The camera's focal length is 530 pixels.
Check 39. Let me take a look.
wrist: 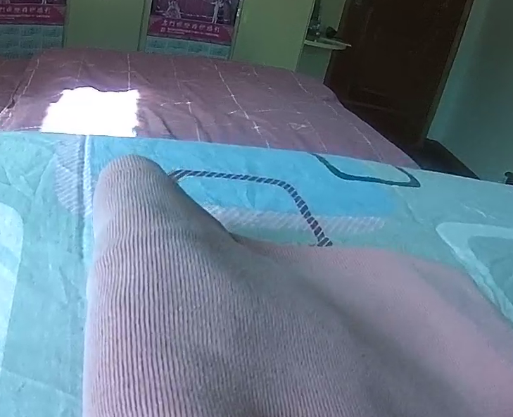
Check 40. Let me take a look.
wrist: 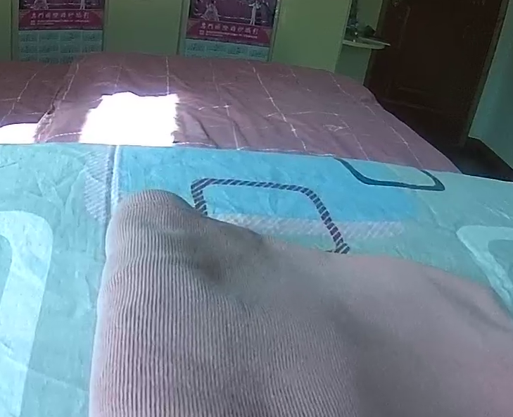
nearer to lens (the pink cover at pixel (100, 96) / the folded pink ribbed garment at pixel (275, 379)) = the folded pink ribbed garment
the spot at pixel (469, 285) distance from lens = 31.3 cm
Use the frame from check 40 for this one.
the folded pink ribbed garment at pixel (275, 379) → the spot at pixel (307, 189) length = 27.2 cm
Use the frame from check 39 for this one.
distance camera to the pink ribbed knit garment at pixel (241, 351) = 17.3 cm
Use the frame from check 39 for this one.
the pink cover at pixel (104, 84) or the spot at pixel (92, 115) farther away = the pink cover at pixel (104, 84)
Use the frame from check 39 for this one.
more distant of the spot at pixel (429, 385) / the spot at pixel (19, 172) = the spot at pixel (19, 172)
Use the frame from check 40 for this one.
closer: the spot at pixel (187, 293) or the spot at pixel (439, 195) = the spot at pixel (187, 293)
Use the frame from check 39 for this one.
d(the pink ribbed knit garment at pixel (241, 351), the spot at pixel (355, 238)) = 22.8 cm
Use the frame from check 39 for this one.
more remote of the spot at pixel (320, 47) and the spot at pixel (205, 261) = the spot at pixel (320, 47)
